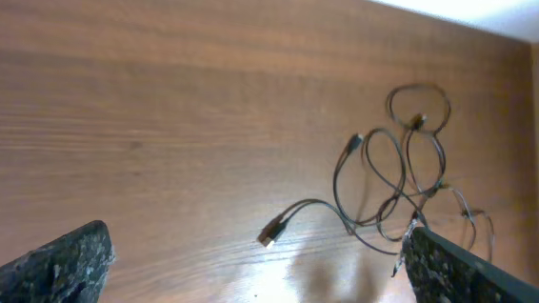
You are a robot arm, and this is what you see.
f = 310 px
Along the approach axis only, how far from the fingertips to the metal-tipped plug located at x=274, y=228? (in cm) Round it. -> 26 cm
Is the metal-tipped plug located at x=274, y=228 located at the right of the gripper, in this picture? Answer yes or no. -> Yes
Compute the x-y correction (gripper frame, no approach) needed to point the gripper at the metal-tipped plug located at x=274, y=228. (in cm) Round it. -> Right: 1 cm and down: 24 cm
